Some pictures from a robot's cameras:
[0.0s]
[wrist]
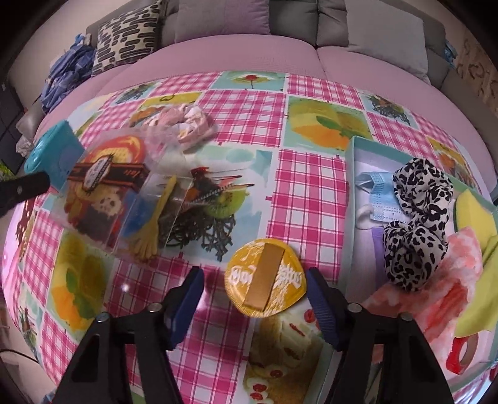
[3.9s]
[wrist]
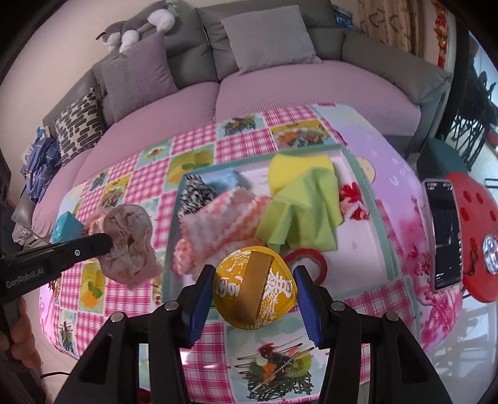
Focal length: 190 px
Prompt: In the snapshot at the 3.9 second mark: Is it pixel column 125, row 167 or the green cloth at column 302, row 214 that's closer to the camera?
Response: green cloth at column 302, row 214

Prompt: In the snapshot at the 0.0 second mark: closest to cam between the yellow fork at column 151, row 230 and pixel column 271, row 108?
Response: yellow fork at column 151, row 230

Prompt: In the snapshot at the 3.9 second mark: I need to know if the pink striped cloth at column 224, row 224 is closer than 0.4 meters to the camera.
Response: Yep.

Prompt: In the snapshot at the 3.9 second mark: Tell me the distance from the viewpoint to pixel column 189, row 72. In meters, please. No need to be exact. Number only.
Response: 0.74

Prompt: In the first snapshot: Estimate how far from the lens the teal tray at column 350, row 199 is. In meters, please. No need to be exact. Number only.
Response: 0.13

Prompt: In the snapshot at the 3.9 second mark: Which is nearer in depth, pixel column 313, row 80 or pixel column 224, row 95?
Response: pixel column 313, row 80

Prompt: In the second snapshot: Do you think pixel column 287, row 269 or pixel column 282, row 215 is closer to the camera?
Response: pixel column 287, row 269

